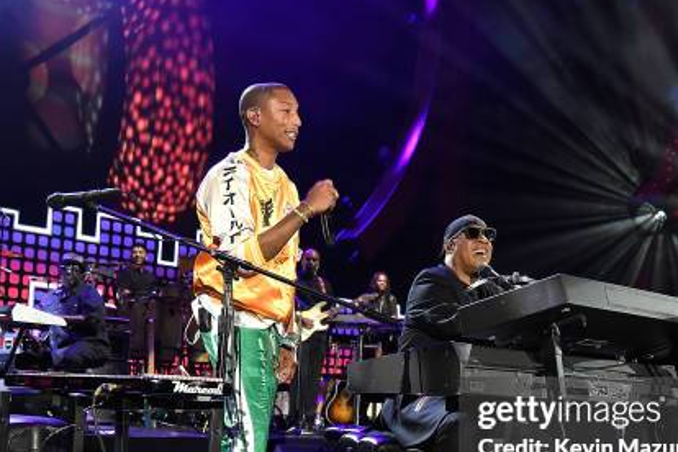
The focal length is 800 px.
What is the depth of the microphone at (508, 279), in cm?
302.9
